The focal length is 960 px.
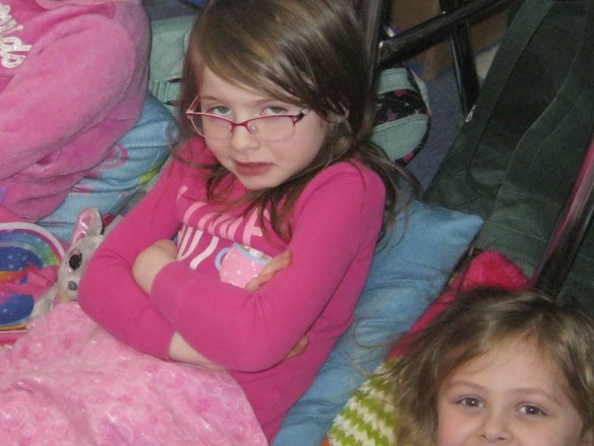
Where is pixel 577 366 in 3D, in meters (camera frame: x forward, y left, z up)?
(1.24, -0.35, -0.18)

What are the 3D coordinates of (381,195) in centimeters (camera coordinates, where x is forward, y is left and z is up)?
(134, -12, 4)

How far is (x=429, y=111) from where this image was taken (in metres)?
1.96

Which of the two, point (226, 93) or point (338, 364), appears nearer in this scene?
point (226, 93)

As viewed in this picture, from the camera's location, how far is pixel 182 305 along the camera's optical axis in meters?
1.26

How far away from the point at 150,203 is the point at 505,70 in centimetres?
67

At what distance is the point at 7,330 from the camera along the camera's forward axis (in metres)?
1.66

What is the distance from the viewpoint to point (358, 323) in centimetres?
153

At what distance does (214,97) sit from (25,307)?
0.62 metres

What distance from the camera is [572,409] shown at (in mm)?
1217

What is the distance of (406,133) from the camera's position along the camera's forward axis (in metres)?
1.83

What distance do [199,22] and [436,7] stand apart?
1115 millimetres

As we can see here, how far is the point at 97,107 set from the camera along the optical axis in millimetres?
1559

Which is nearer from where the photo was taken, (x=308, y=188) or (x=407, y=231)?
(x=308, y=188)

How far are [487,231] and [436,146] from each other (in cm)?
58

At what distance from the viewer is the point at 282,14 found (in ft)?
4.09

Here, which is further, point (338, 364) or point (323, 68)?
point (338, 364)

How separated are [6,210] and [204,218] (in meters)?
0.47

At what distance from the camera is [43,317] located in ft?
4.78

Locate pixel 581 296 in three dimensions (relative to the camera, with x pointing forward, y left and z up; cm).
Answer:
(153, -44, -11)

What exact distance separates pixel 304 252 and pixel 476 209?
1.87 feet
